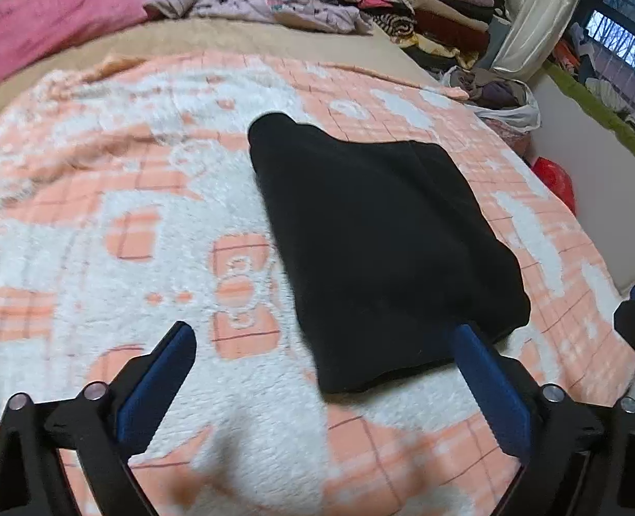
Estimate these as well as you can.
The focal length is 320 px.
| depth reading for the black folded garment near [375, 241] | 20.8 cm |
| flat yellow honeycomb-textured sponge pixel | flat yellow honeycomb-textured sponge not found |
| true distance the orange-and-white fleece blanket near [66, 246] to the surface at [79, 147] | 11.3 cm |
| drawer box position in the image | drawer box not visible |
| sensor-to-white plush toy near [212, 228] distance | not in frame |
